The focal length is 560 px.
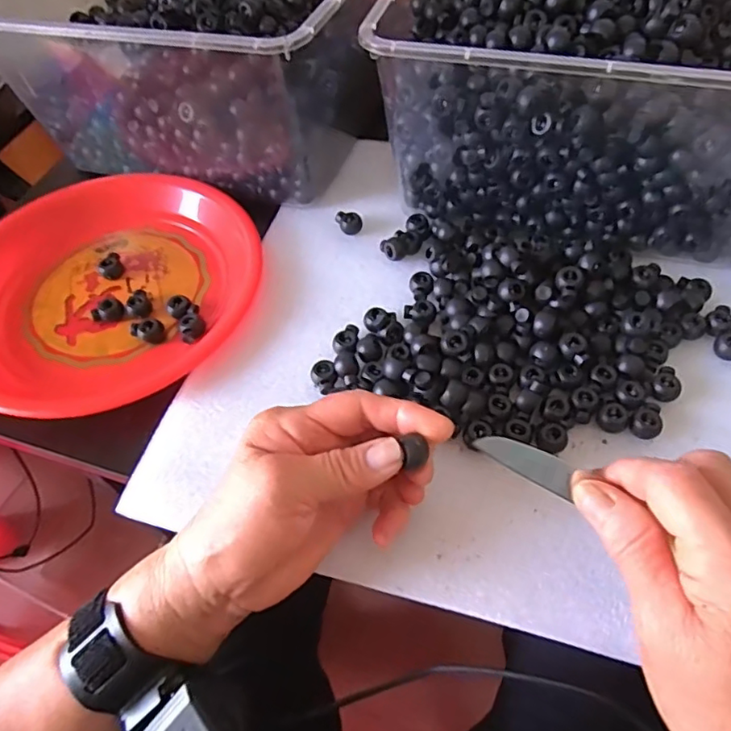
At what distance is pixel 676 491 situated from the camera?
22.3 centimetres

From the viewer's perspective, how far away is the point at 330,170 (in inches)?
18.52

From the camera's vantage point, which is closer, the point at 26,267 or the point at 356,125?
the point at 26,267

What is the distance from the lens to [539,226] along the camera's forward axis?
421mm

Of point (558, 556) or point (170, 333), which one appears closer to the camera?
point (558, 556)

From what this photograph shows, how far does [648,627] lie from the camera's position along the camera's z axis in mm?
215

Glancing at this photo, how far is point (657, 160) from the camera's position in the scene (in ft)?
1.158

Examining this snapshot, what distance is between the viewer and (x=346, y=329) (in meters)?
0.381

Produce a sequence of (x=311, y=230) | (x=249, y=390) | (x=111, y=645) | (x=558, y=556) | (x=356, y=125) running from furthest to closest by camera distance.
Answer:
(x=356, y=125) > (x=311, y=230) > (x=249, y=390) > (x=558, y=556) > (x=111, y=645)

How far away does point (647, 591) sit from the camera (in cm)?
22.0

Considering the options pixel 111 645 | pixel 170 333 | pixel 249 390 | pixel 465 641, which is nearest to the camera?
pixel 111 645

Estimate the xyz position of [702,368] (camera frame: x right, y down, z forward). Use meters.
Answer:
(0.215, 0.002, 0.359)

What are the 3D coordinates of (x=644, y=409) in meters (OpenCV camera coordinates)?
(0.165, 0.026, 0.335)

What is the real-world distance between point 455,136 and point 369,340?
0.151 metres

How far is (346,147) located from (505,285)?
0.210 meters

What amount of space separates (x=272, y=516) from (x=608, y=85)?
0.312 metres

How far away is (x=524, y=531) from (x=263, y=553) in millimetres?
143

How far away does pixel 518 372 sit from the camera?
354mm

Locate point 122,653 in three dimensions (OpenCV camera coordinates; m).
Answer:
(-0.110, 0.131, 0.260)

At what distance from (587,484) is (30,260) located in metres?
0.443

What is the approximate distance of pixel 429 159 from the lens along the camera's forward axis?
0.400 metres

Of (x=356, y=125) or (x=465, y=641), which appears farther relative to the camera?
(x=465, y=641)

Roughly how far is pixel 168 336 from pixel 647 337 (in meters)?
0.324
